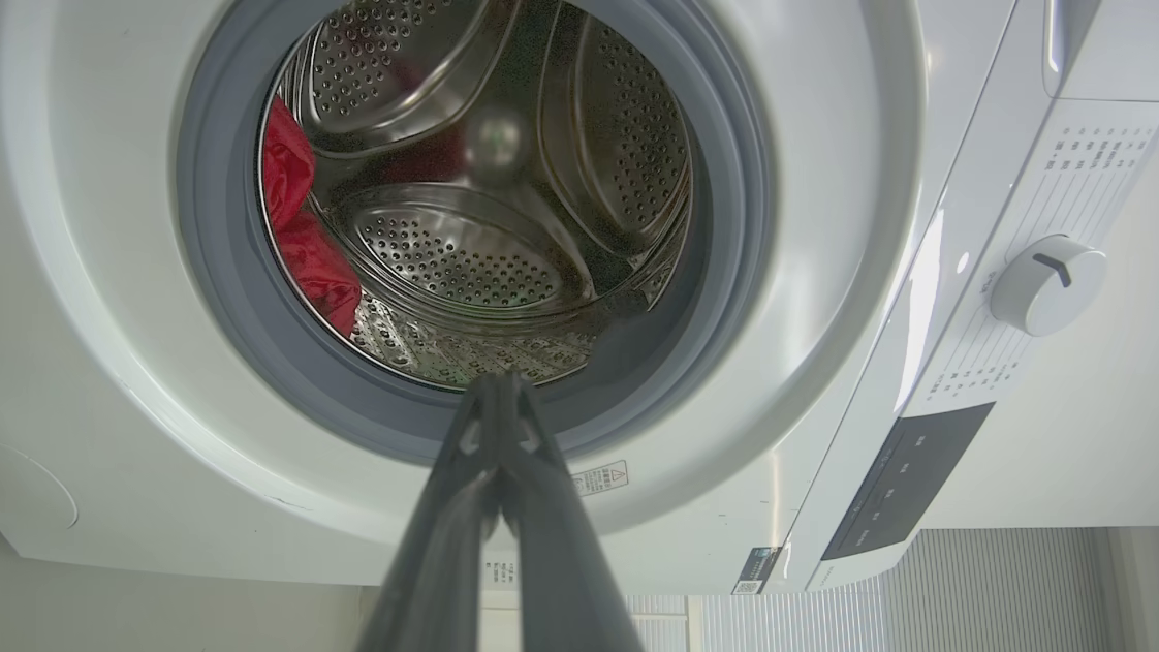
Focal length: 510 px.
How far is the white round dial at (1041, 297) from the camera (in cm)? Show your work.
True span ~ 5.5 cm
Endpoints: (1025, 331), (1071, 239)
Span in the image = sqrt((1071 - 1025)**2 + (331 - 239)**2) = 103 px
Depth = focal length * true span / span in the image = 510 * 5.5 / 103 = 27.2 cm
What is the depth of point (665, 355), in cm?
33.9
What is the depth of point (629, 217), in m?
0.651
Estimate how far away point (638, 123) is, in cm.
58.4
